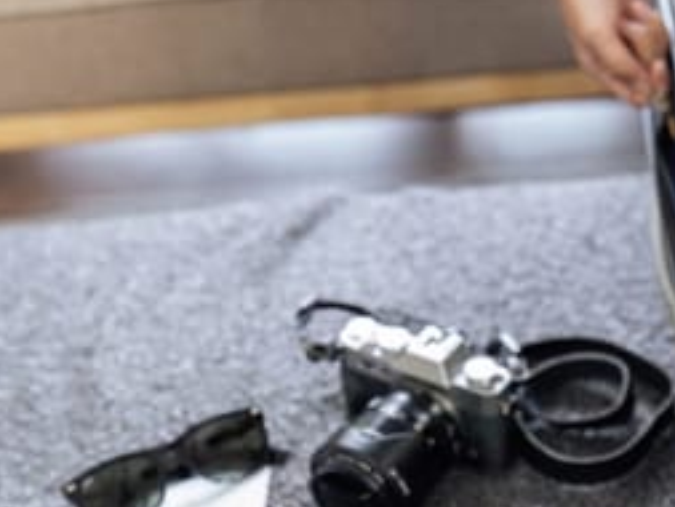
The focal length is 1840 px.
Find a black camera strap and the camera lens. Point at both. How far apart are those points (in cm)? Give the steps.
Black camera strap: pixel (553, 396), depth ≈ 116.3 cm
Camera lens: pixel (382, 462), depth ≈ 103.9 cm
Offset across the image ≈ 10.3 cm
Depth offset = 116.3 − 103.9 = 12.4 cm
Distance = √(offset across the image² + depth offset²) = √(10.3² + 12.4²) = 16.1 cm
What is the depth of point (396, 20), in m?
1.35
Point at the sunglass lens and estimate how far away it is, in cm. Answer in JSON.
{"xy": [118, 494], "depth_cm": 108.9}
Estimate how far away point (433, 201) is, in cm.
133.6
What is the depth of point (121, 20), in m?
1.33
